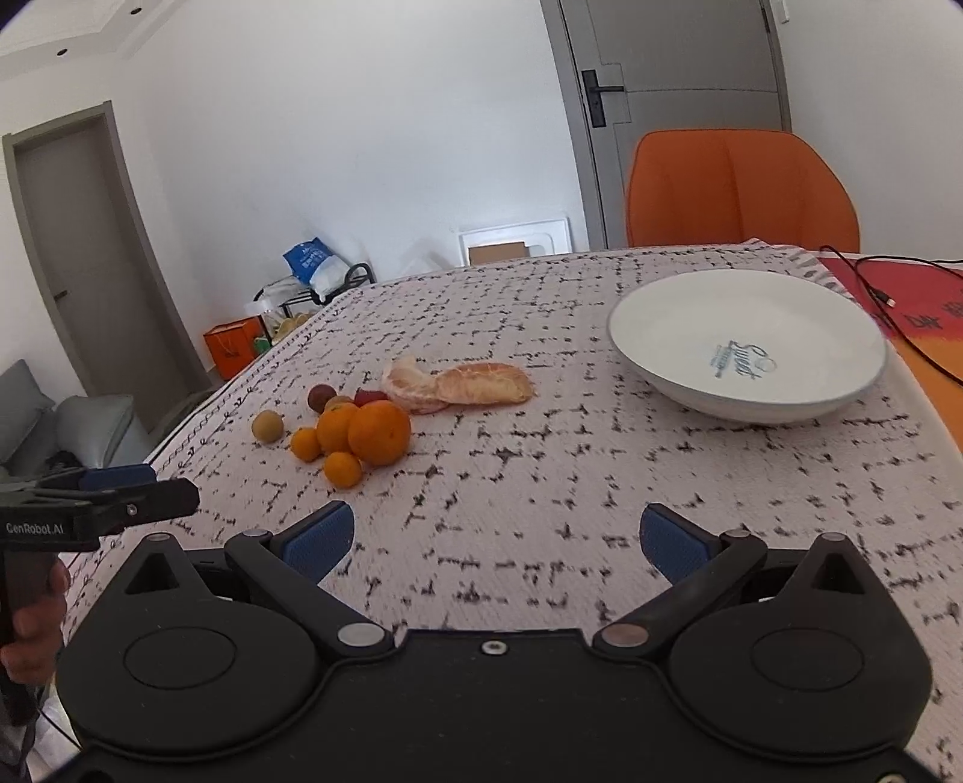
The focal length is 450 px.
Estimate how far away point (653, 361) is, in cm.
30.1
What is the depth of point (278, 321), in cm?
209.0
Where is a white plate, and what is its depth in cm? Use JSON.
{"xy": [733, 344], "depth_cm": 31.3}
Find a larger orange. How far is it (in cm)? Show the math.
Position in the image: (379, 430)
Opposite edges: (379, 400), (379, 465)
Size in the image = 465 - 400 = 65 px
Real size ~ 4.2 cm
Depth = focal length * real size / size in the image = 450 * 4.2 / 65 = 29.1 cm
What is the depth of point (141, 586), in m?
0.061
